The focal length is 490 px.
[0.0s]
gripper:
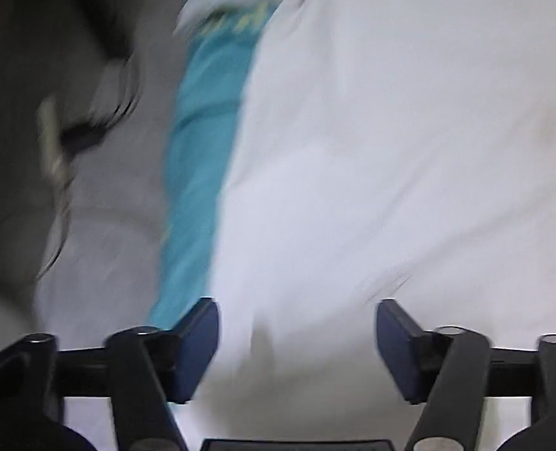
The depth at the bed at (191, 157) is 14.3 in.
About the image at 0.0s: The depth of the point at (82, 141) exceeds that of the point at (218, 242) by 18.9 in.
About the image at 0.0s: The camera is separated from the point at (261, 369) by 10.2 in.
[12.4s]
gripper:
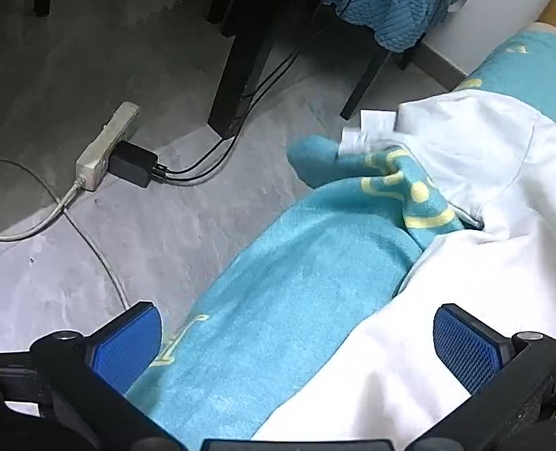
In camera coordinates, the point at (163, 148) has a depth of 30.0 in.
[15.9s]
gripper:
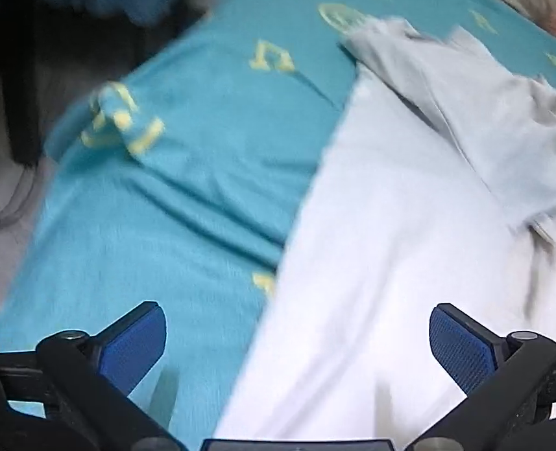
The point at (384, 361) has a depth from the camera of 8.5 in.
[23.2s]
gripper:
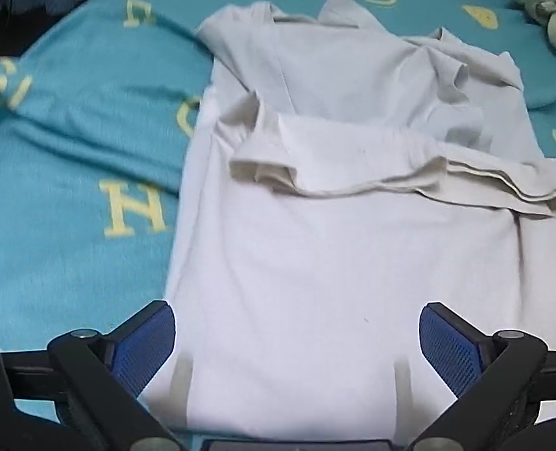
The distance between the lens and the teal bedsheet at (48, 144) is 11.8 in.
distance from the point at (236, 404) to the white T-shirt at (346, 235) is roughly 4.8 in
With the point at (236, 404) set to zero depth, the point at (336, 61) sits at 6.4 in.
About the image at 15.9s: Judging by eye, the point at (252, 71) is 15.7 in from the camera.
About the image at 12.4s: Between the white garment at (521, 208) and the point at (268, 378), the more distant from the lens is the white garment at (521, 208).
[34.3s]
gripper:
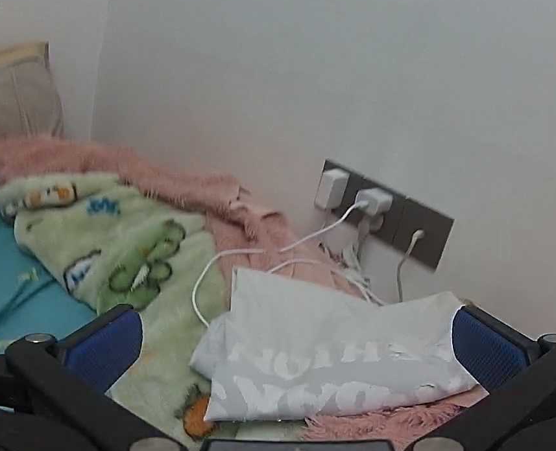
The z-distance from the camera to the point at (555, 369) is 3.1 in.
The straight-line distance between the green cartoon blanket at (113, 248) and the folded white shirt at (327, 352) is 15.4 in.
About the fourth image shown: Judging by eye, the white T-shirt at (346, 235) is 10.9 in from the camera.
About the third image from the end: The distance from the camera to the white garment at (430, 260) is 10.4 in.
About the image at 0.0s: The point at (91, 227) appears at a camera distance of 29.3 in.
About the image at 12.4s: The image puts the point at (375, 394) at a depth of 7.6 in.
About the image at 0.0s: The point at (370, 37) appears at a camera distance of 12.8 in.
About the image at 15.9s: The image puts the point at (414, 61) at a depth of 16.4 in.
